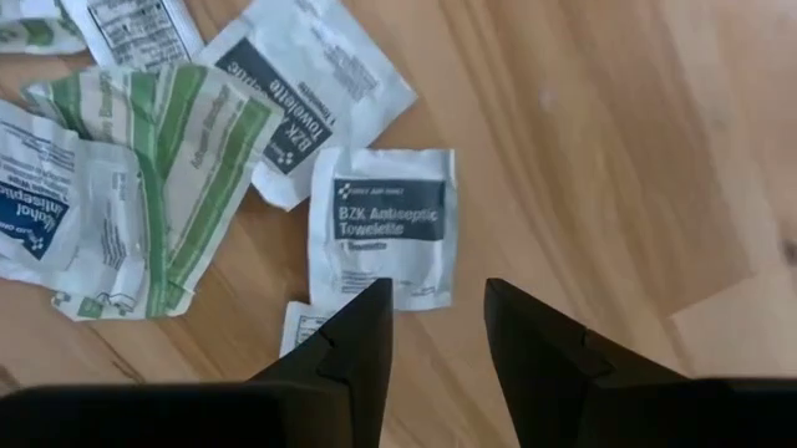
Q1. Looking from the camera, where would a wedge on the narrow white-and-green paper strip packet located at (194, 120) stop it from drifting sideways into the alcohol pad packet located at (382, 199), left or right?
A1. right

Q2. To wedge a folded napkin into the gap between the narrow white-and-green paper strip packet located at (194, 120) and the alcohol pad packet located at (382, 199), which side of the alcohol pad packet located at (382, 199) should it go against, from the camera's view: left or right?
A2. left

